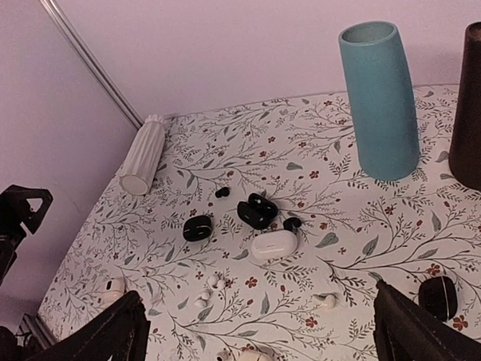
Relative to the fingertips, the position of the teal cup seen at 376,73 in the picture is higher.
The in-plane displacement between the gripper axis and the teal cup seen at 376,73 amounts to 5.1 inches to the right and 2.7 inches up.
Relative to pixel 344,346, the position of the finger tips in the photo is higher.
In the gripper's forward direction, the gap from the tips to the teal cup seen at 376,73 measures 8.4 inches.
